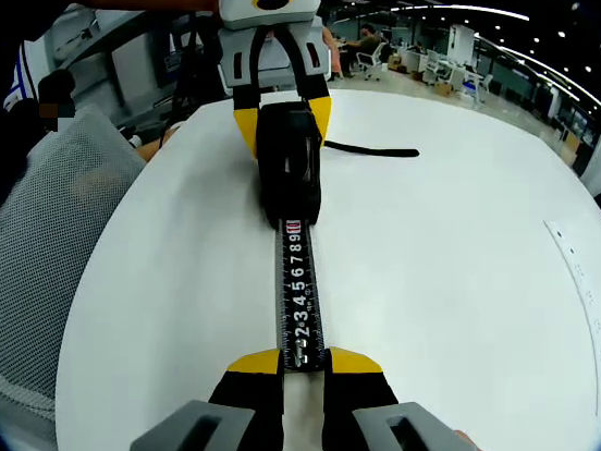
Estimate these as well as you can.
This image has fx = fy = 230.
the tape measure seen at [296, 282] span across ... 2.4 centimeters
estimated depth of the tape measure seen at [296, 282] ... 14.3 centimeters
